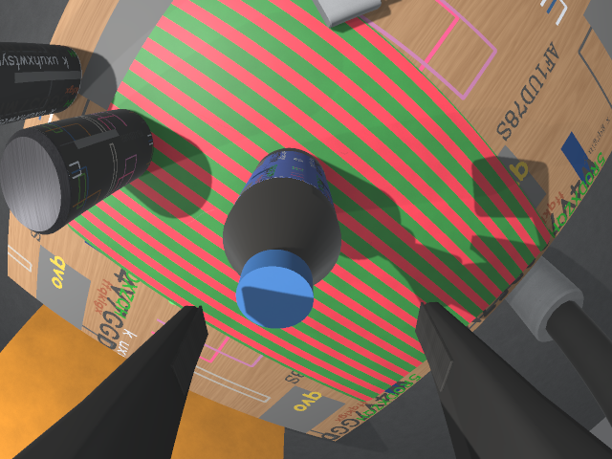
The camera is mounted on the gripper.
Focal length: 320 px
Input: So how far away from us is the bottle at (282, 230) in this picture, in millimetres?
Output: 134 mm.
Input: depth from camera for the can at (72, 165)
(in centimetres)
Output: 13.9 cm.
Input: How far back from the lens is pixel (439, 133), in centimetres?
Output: 24.4 cm.
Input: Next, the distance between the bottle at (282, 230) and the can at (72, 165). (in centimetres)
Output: 12.4 cm.
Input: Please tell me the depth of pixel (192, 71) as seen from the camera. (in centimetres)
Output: 22.1 cm.
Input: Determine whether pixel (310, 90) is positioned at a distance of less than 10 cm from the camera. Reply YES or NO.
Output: NO.
